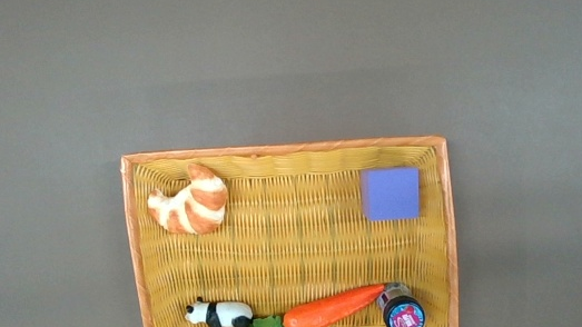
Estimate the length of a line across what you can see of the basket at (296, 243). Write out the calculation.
Real size: about 40.0 cm
Edge pixels: (134, 266), (455, 247)
Apparent size = sqrt((455 - 134)^2 + (266 - 247)^2) = 322 px
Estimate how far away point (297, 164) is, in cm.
55.5
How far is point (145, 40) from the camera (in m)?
0.566
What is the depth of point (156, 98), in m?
0.575
